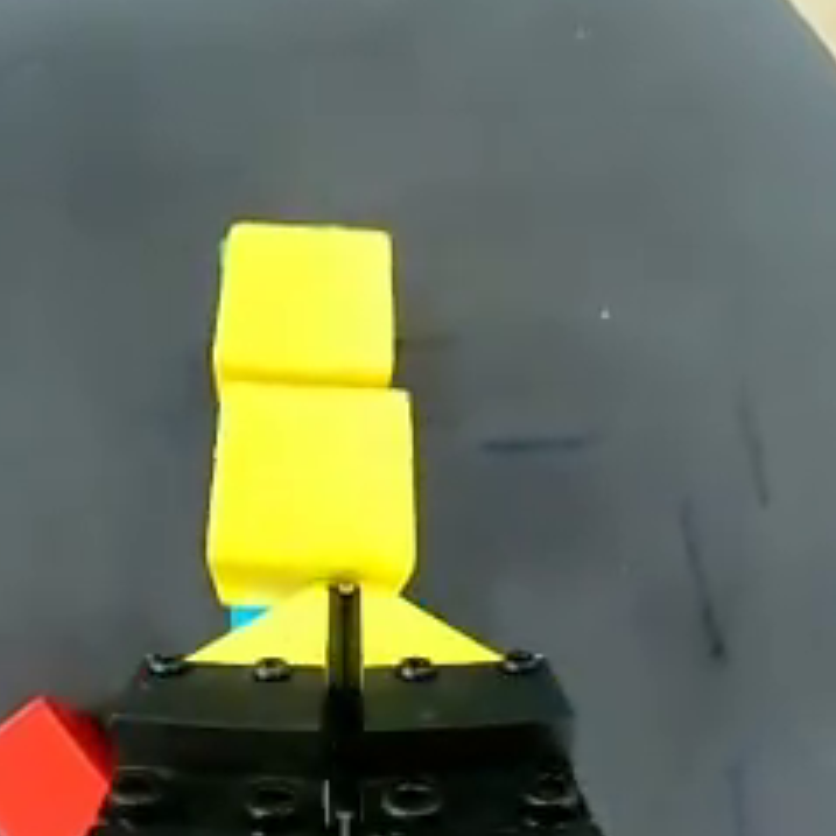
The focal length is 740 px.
How far should the jaws open to grab the yellow cube at (x=306, y=292)? Spell it out.
three centimetres

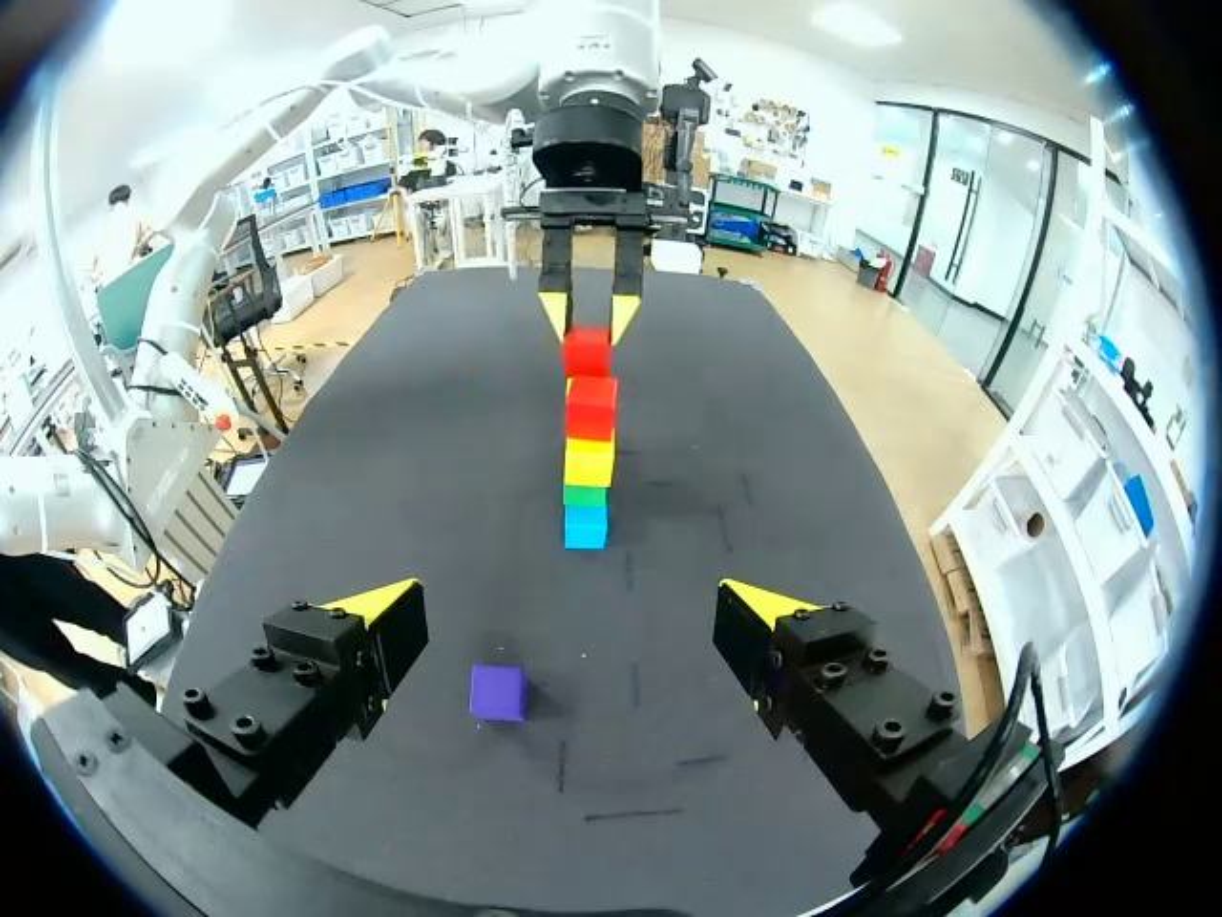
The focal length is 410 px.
How far should the jaws open to grab the red cube at (x=592, y=400)? Spell it out.
three centimetres

